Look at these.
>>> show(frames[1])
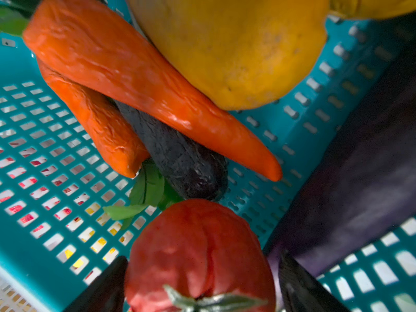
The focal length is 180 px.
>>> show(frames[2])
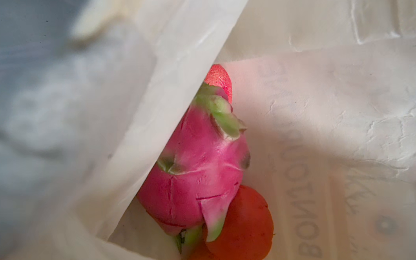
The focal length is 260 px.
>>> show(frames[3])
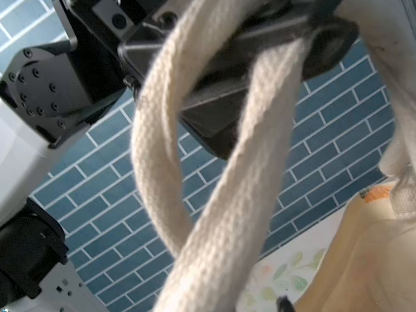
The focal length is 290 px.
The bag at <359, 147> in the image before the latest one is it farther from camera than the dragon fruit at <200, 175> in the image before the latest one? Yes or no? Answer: Yes.
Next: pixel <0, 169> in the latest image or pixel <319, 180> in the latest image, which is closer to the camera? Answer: Pixel <0, 169> in the latest image, it seems.
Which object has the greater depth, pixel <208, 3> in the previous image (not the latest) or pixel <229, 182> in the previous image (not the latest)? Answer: It would be pixel <229, 182> in the previous image (not the latest).
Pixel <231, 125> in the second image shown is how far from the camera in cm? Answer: About 15.7 centimetres from the camera.
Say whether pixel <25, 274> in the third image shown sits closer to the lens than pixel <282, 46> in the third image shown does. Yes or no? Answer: No.
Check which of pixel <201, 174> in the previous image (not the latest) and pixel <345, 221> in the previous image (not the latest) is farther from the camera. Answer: It would be pixel <345, 221> in the previous image (not the latest).
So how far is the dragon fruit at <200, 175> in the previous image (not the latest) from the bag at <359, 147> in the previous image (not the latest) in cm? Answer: Estimated: 15.5 centimetres.
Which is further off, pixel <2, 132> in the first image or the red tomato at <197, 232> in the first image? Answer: Pixel <2, 132> in the first image is further.
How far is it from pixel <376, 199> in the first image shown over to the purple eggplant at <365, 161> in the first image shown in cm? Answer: They're about 1.5 centimetres apart.
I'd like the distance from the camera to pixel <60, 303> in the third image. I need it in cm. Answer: The camera is 39.2 centimetres from pixel <60, 303> in the third image.
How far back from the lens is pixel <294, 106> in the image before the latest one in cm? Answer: Somewhere near 24.7 centimetres.
